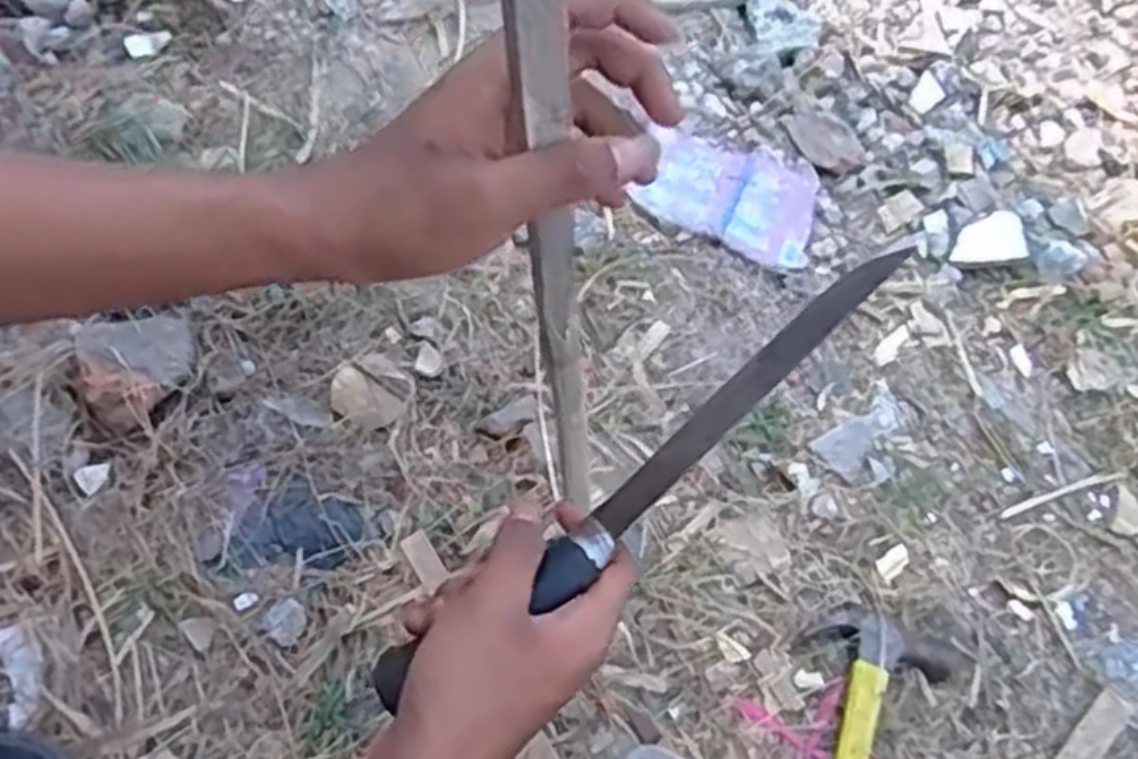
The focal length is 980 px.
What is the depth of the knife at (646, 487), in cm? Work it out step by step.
Opposite edges: (375, 694), (911, 253)
Physical size across the line of sight ≈ 30.2 cm
Apparent size = √((911 - 375)² + (694 - 253)²) = 694 px
Depth = focal length · physical size / apparent size = 980 · 30.2 / 694 = 42.6 cm
